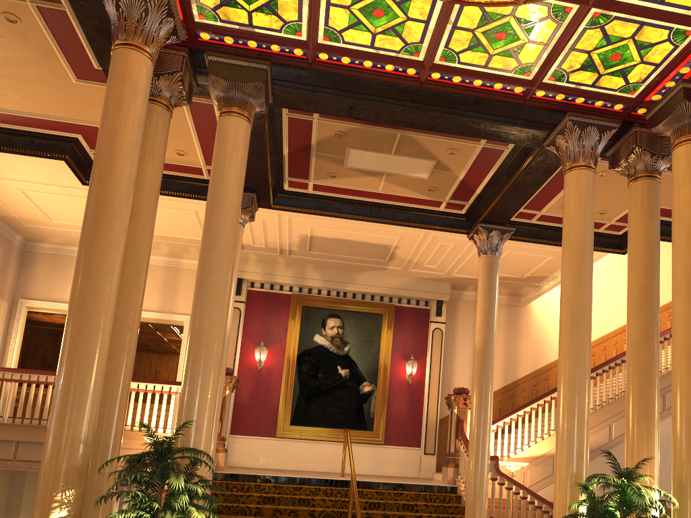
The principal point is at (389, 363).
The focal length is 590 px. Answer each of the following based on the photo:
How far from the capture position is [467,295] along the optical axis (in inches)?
597

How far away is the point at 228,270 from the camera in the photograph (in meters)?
5.93

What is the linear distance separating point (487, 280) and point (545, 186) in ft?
5.59

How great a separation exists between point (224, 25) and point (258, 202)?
3.66 meters

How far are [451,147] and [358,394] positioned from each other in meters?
7.22

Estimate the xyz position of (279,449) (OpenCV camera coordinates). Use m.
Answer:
(-2.58, 1.99, 13.55)

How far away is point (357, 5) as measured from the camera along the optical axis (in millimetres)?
5630

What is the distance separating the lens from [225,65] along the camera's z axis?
6038 millimetres

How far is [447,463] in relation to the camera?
1063 cm

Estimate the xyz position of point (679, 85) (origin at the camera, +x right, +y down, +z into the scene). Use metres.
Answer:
(2.89, -2.83, 5.97)

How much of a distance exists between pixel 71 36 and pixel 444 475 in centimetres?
834

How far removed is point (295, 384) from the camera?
13.8 metres

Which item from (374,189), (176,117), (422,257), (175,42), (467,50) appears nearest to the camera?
(175,42)

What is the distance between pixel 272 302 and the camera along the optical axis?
14.1 m

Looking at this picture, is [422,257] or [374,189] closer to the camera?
[374,189]

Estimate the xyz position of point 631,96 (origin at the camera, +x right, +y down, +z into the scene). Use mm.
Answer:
(2706, -3061, 6713)

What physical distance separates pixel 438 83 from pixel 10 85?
17.6 feet

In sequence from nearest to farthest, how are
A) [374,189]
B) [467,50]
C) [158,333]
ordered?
[467,50], [374,189], [158,333]

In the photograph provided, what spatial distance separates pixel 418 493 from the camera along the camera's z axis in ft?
32.3

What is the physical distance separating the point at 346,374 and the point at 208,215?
836 centimetres

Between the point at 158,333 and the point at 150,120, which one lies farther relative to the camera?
the point at 158,333

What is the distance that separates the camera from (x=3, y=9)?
19.7ft

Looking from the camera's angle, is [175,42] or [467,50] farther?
[467,50]
